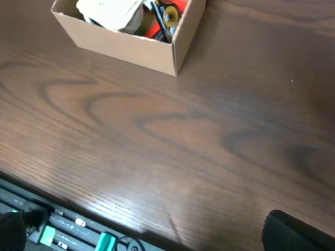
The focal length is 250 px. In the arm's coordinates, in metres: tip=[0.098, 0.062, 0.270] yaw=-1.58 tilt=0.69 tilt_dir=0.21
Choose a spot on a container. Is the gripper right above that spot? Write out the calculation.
Container: pixel (130, 39)
Spot straight below the gripper: (175, 208)
Gap right in the picture ~ -0.055 m
Gap up in the picture ~ 0.227 m
Picture right, in the arm's axes = (cos(yaw), sin(yaw)) = (cos(-1.58), sin(-1.58)) = (-0.009, -1.000)
Picture up, in the arm's axes = (-sin(yaw), cos(yaw)) = (1.000, -0.009)
Move = gap right * picture right + gap up * picture up = -0.055 * (-0.009, -1.000) + 0.227 * (1.000, -0.009) = (0.227, 0.053) m
Goal = tip + move = (0.098, 0.062) + (0.227, 0.053) = (0.325, 0.115) m
Length of the move = sqrt(0.227**2 + 0.053**2) = 0.233 m
Lined up (within 0.02 m)? 0.233 >= 0.02, so no
